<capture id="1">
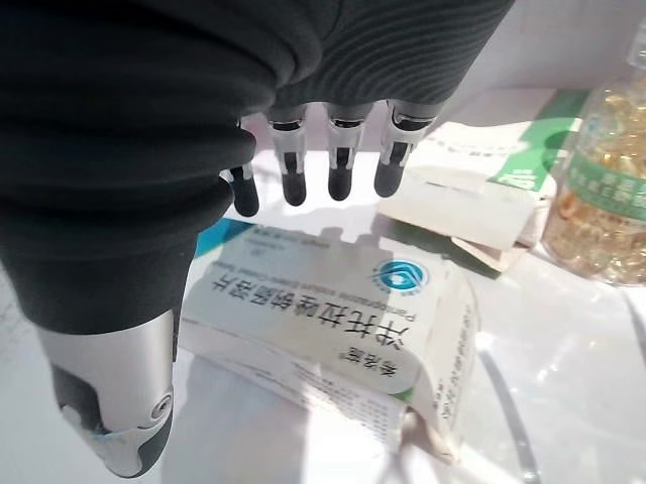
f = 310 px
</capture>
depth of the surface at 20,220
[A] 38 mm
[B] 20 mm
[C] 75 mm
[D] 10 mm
[A] 38 mm
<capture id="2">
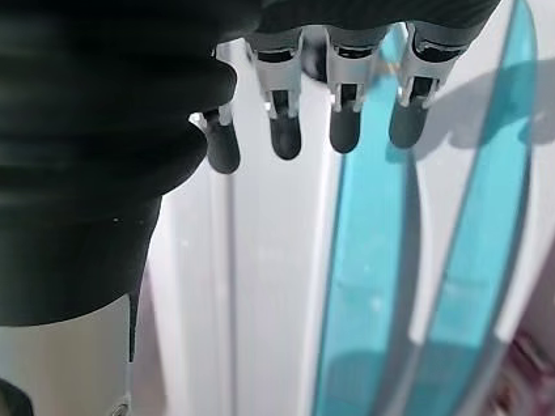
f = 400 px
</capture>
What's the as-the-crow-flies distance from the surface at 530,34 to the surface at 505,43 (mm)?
13 mm.
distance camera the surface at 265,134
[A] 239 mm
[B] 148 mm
[A] 239 mm
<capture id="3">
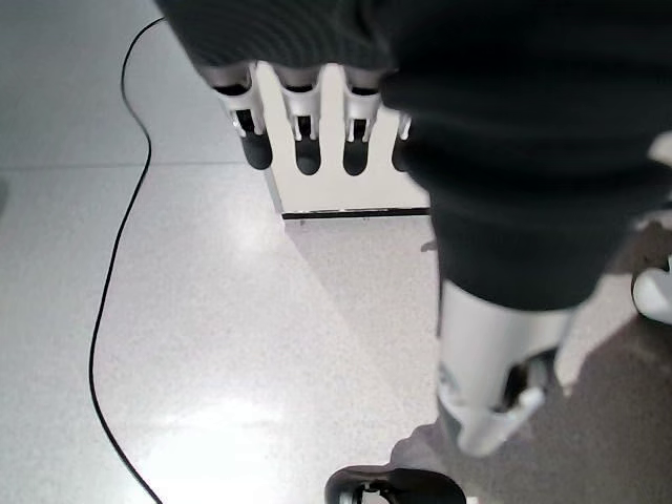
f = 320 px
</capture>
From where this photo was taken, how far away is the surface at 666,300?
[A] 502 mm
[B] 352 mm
[A] 502 mm
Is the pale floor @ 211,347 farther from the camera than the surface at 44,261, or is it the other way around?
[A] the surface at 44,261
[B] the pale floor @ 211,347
[A] the surface at 44,261
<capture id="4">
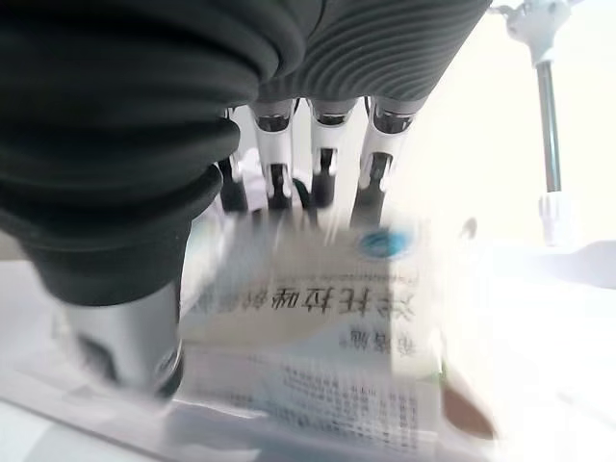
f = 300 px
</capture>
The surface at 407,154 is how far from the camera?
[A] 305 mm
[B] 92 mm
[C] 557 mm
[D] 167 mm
[C] 557 mm
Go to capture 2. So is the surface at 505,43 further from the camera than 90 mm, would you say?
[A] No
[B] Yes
[B] Yes
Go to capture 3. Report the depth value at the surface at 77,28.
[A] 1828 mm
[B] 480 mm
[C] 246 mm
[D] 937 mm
[D] 937 mm
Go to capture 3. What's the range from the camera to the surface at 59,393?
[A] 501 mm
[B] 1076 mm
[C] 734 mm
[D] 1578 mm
[A] 501 mm
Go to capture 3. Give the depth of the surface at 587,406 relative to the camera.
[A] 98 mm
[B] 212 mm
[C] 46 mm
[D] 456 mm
[D] 456 mm
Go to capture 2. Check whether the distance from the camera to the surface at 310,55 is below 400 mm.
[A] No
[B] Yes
[B] Yes
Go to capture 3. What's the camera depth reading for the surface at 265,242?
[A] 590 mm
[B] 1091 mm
[A] 590 mm
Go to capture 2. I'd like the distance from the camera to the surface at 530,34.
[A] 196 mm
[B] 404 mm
[A] 196 mm
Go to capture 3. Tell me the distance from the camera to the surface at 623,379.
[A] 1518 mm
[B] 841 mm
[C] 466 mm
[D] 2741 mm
[C] 466 mm
